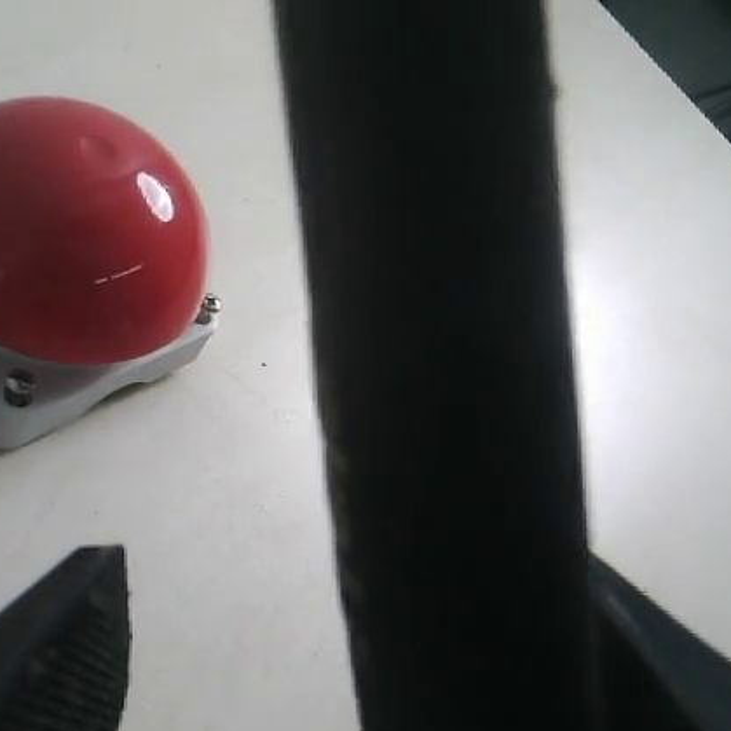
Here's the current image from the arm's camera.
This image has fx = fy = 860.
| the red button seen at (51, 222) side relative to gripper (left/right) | left |
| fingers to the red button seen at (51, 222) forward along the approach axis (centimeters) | 13.1 |
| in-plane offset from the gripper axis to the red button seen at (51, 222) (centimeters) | 7.7 to the left, then 3.0 up |
